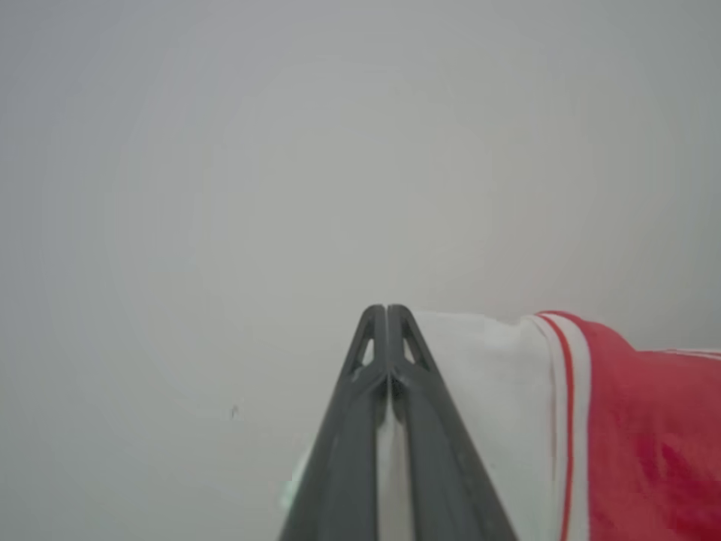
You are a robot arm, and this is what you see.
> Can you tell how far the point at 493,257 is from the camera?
30.6 cm
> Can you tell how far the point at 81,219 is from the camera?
29.1 cm
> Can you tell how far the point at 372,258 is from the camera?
30.1 cm
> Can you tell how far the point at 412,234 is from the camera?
30.2 cm
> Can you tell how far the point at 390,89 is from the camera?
29.9 cm
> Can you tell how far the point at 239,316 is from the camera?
29.9 cm
